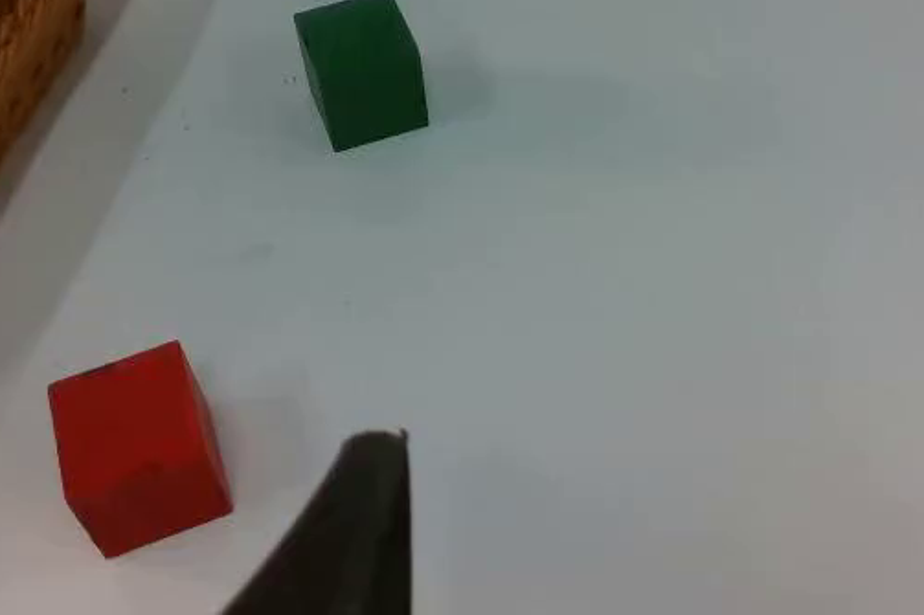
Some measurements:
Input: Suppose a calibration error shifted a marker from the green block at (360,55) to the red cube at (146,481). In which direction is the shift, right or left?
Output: left
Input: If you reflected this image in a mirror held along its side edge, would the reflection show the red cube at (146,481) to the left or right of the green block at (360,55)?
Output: right
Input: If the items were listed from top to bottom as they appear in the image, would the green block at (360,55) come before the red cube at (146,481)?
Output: yes
